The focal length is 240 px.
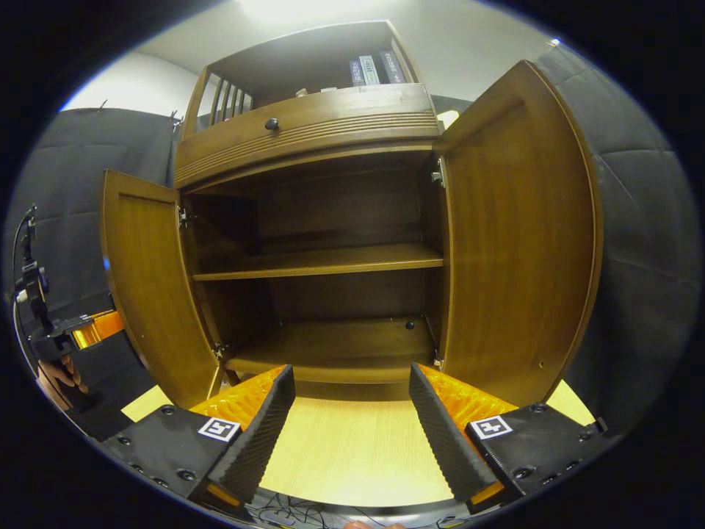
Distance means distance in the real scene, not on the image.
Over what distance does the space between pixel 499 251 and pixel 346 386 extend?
56.5 cm

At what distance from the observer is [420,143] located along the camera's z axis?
34.1cm

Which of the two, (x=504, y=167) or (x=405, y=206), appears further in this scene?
(x=405, y=206)

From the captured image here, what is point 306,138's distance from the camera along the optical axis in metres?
0.358

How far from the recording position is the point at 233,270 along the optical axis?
494 mm

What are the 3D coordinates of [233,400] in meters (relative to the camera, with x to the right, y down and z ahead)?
(-0.060, 0.077, 0.088)

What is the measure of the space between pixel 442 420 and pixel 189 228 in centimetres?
62.5

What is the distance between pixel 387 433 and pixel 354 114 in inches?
28.21

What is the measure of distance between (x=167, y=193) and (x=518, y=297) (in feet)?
2.123

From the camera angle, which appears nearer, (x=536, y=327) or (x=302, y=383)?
(x=536, y=327)

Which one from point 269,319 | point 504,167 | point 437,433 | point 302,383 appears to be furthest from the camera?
point 269,319

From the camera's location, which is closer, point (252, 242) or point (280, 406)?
point (280, 406)

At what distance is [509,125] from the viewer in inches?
4.90

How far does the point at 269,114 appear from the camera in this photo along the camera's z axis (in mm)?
356

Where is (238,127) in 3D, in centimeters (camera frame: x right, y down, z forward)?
(-23.9, -32.9, 36.9)

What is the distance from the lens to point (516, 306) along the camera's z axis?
0.169 meters

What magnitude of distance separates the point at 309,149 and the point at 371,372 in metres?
0.553

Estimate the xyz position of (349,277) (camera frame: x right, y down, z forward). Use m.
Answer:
(-0.009, 0.050, 0.798)

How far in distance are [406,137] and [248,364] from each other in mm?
700

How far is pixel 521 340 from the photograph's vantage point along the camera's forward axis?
15.4 cm

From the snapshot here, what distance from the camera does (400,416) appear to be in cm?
42.7

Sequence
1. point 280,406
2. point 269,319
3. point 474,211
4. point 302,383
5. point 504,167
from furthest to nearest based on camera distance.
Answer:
point 269,319 → point 302,383 → point 474,211 → point 504,167 → point 280,406

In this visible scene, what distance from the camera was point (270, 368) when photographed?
0.525 meters
